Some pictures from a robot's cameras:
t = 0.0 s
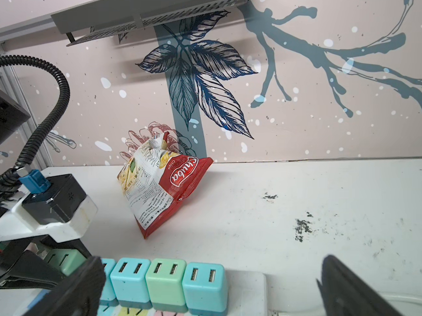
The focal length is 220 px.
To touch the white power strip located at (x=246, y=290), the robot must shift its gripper 0.040 metres to the right, 0.161 metres down and 0.086 metres forward.
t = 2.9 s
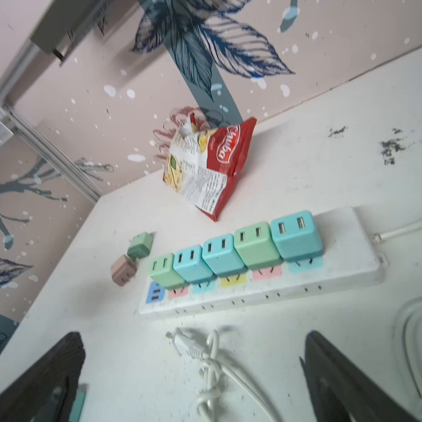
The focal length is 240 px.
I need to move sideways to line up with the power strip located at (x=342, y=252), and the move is 0.149 metres to the right.
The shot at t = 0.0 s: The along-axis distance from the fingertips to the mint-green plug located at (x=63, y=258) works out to 0.105 metres.
